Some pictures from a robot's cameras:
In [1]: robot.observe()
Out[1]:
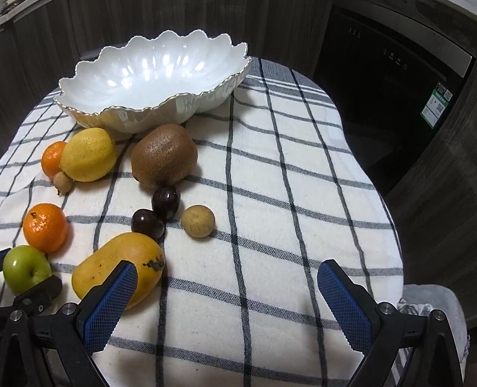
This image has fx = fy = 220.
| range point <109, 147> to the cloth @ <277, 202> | 17.1cm. |
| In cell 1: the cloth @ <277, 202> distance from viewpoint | 20.6cm. |
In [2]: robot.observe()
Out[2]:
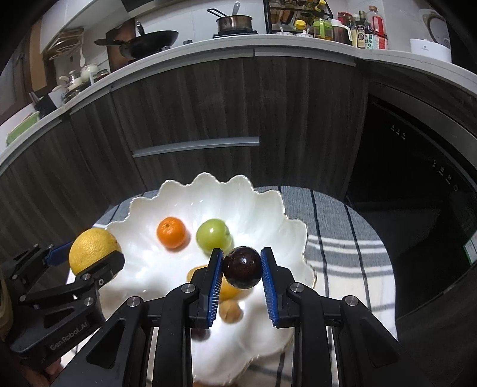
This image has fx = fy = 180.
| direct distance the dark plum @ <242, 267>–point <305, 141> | 66.2cm. |
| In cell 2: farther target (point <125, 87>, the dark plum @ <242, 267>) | Point <125, 87>. |
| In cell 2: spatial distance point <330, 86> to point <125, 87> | 77.4cm. |
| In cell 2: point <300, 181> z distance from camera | 78.5cm. |
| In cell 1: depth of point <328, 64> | 64.7cm. |
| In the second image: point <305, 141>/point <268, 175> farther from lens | Point <268, 175>. |
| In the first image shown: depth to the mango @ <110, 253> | 12.5cm. |
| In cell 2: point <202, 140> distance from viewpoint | 68.7cm. |
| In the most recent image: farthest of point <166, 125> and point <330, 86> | Point <166, 125>. |
